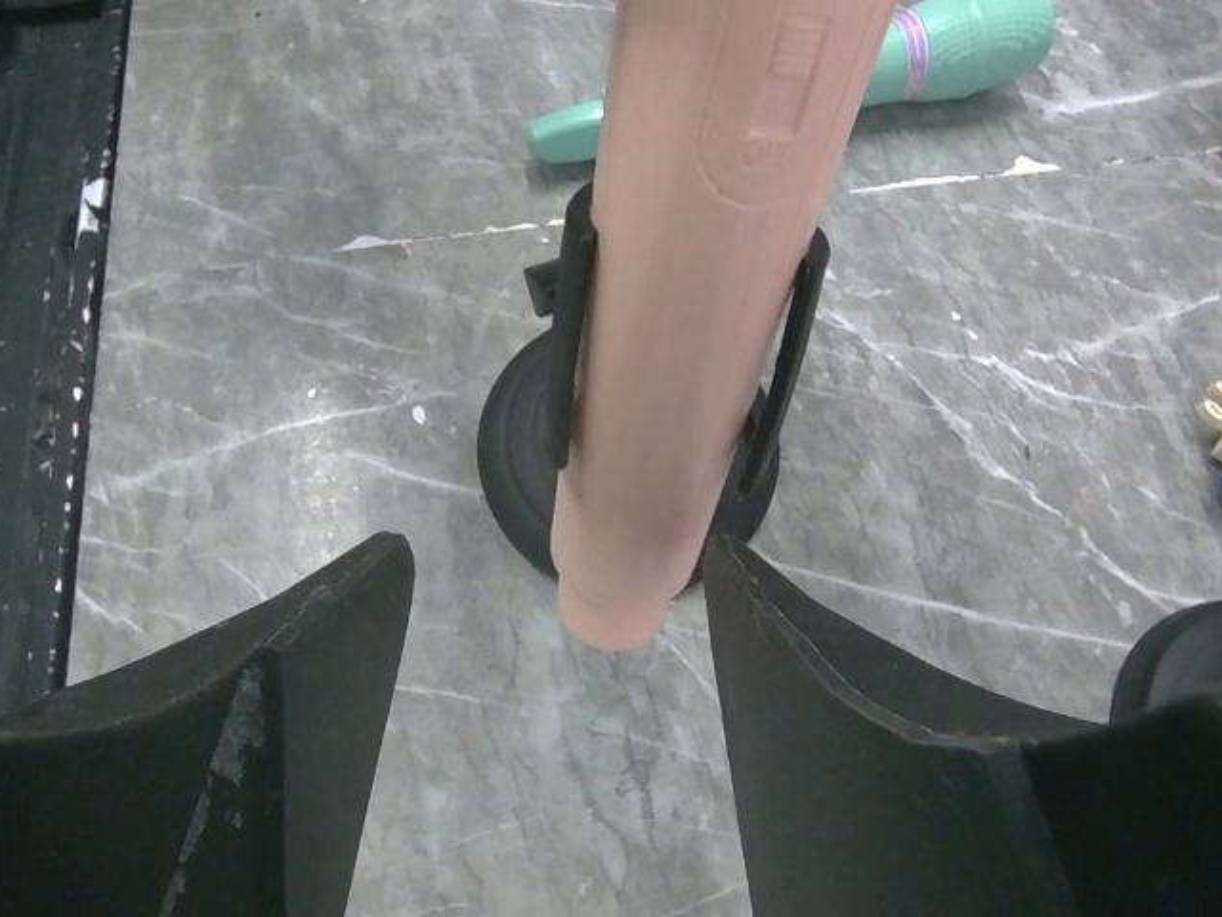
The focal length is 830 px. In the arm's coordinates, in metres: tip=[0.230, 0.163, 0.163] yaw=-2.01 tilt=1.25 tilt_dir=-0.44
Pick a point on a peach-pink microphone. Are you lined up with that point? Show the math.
Peach-pink microphone: at (713, 287)
Going straight down, the gripper lands at: (571, 673)
Offset right in the image ≈ 0.024 m
Offset up in the image ≈ 0.026 m
Image right, in the arm's axes = (cos(yaw), sin(yaw)) = (cos(-2.01), sin(-2.01)) = (-0.425, -0.905)
Image up, in the arm's axes = (-sin(yaw), cos(yaw)) = (0.905, -0.425)
Move = offset right × image right + offset up × image up = 0.024 × (-0.425, -0.905) + 0.026 × (0.905, -0.425) = (0.013, -0.033) m
Goal = tip + move = (0.230, 0.163) + (0.013, -0.033) = (0.243, 0.130) m
Length of the move = √(0.013² + (-0.033)²) = 0.035 m
Lined up (within 0.02 m)? 0.035 ≥ 0.02, so no
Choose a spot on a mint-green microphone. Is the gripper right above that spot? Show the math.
Mint-green microphone: at (925, 42)
Going straight down, the gripper lands at: (571, 673)
Offset right in the image ≈ 0.152 m
Offset up in the image ≈ 0.258 m
Image right, in the arm's axes = (cos(yaw), sin(yaw)) = (cos(-2.01), sin(-2.01)) = (-0.425, -0.905)
Image up, in the arm's axes = (-sin(yaw), cos(yaw)) = (0.905, -0.425)
Move = offset right × image right + offset up × image up = 0.152 × (-0.425, -0.905) + 0.258 × (0.905, -0.425) = (0.169, -0.247) m
Goal = tip + move = (0.230, 0.163) + (0.169, -0.247) = (0.399, -0.084) m
Length of the move = √(0.169² + (-0.247)²) = 0.299 m
Lined up (within 0.02 m)? 0.299 ≥ 0.02, so no
